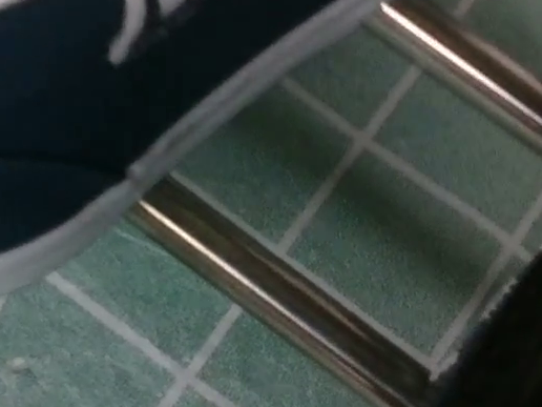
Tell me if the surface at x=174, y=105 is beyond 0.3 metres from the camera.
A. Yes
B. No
B. No
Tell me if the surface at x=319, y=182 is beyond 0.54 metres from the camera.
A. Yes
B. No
B. No
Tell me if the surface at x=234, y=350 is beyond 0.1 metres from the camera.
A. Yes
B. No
A. Yes
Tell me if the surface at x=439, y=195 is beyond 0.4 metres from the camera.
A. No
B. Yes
A. No
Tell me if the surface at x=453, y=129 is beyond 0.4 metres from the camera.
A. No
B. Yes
A. No
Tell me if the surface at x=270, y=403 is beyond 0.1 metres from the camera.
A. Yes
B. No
A. Yes
